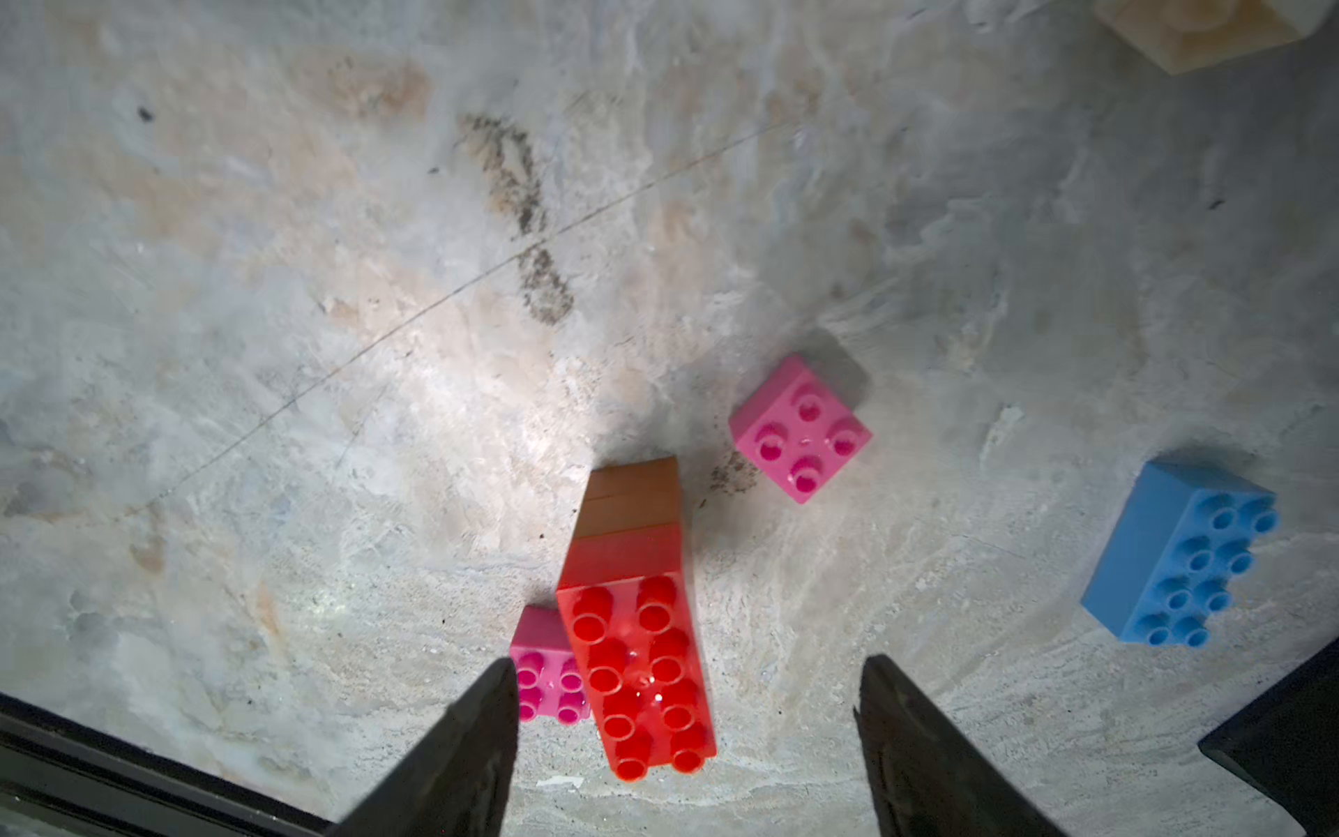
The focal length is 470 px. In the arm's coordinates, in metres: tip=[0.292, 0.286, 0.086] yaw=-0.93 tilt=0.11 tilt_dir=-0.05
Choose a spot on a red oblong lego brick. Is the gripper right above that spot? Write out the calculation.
Red oblong lego brick: pixel (637, 653)
Where the gripper would land: (679, 600)
Error right in the picture ≈ -0.010 m
Error up in the picture ≈ -0.017 m
Picture right, in the arm's axes = (cos(yaw), sin(yaw)) = (cos(-0.93), sin(-0.93)) = (0.598, -0.802)
Picture up, in the arm's axes = (-sin(yaw), cos(yaw)) = (0.802, 0.598)
Move = error right · picture right + error up · picture up = -0.010 · (0.598, -0.802) + (-0.017) · (0.802, 0.598) = (-0.020, -0.002) m
Target = tip + move = (0.292, 0.286) + (-0.020, -0.002) = (0.272, 0.284) m
Length of the move = √((-0.020)² + (-0.002)²) = 0.02010 m
Lined up (within 0.02 m)? 0.02010 ≥ 0.02, so no
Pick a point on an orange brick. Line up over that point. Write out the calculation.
Orange brick: pixel (629, 496)
Where the gripper would land: (679, 600)
Error right in the picture ≈ -0.014 m
Error up in the picture ≈ 0.005 m
Picture right, in the arm's axes = (cos(yaw), sin(yaw)) = (cos(-0.93), sin(-0.93)) = (0.598, -0.802)
Picture up, in the arm's axes = (-sin(yaw), cos(yaw)) = (0.802, 0.598)
Move = error right · picture right + error up · picture up = -0.014 · (0.598, -0.802) + 0.005 · (0.802, 0.598) = (-0.004, 0.014) m
Target = tip + move = (0.292, 0.286) + (-0.004, 0.014) = (0.288, 0.300) m
Length of the move = √((-0.004)² + 0.014²) = 0.015 m
Lined up already (within 0.02 m)? 0.015 < 0.02, so yes
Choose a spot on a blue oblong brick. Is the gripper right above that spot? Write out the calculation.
Blue oblong brick: pixel (1182, 554)
Where the gripper would land: (679, 600)
Error right in the picture ≈ 0.179 m
Error up in the picture ≈ -0.021 m (as if seen from straight overhead; perspective puts the point's pixel above the landing spot)
Picture right, in the arm's axes = (cos(yaw), sin(yaw)) = (cos(-0.93), sin(-0.93)) = (0.598, -0.802)
Picture up, in the arm's axes = (-sin(yaw), cos(yaw)) = (0.802, 0.598)
Move = error right · picture right + error up · picture up = 0.179 · (0.598, -0.802) + (-0.021) · (0.802, 0.598) = (0.090, -0.156) m
Target = tip + move = (0.292, 0.286) + (0.090, -0.156) = (0.382, 0.130) m
Length of the move = √(0.090² + (-0.156)²) = 0.180 m
Lined up (within 0.02 m)? 0.180 ≥ 0.02, so no
